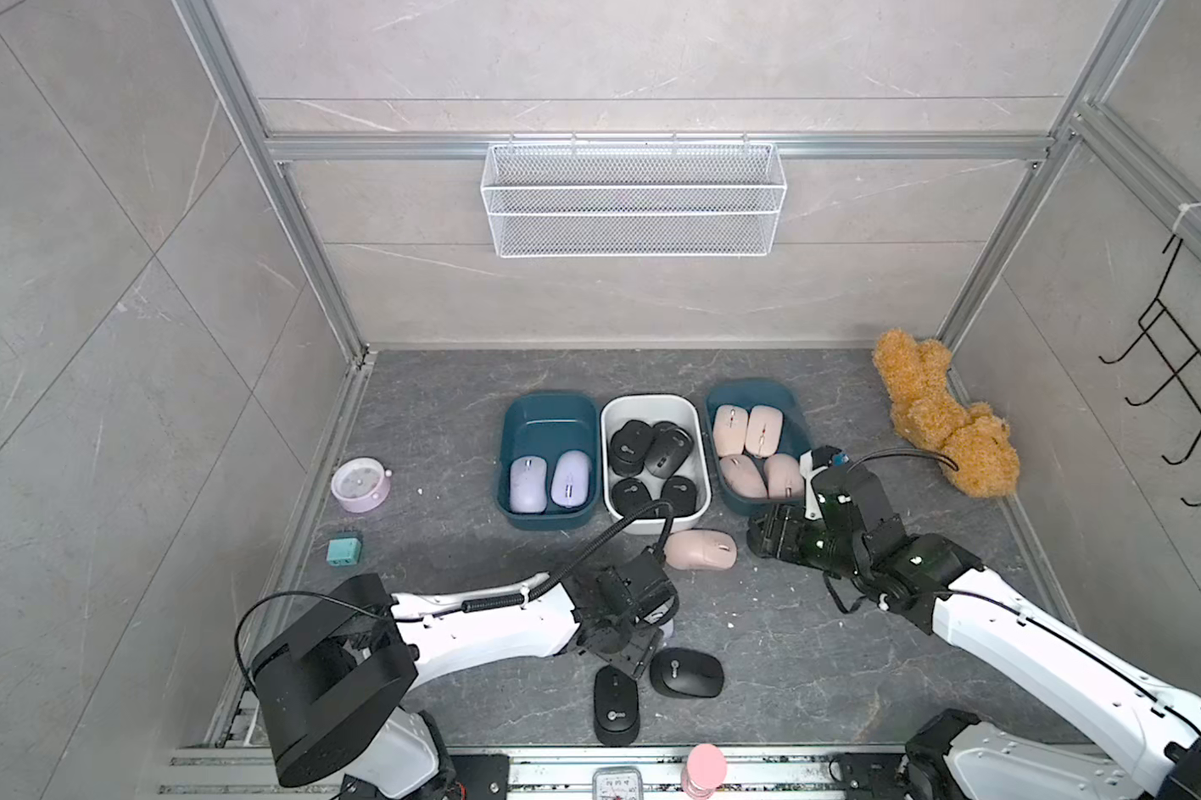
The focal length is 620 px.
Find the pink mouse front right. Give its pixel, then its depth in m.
(738, 471), 1.004 m
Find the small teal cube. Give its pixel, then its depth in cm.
(339, 552), 93.5 cm
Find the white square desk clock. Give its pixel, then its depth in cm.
(619, 793), 73.3 cm
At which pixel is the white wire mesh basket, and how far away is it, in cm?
(544, 207), 90.2 cm
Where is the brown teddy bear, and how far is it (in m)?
(976, 448), 0.964 m
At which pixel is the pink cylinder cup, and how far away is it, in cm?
(705, 768), 68.9 cm
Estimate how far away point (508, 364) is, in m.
1.206
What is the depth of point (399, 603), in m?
0.478
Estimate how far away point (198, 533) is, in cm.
82.0
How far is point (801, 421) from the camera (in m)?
1.093
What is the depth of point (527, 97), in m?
0.896
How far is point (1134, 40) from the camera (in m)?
0.817
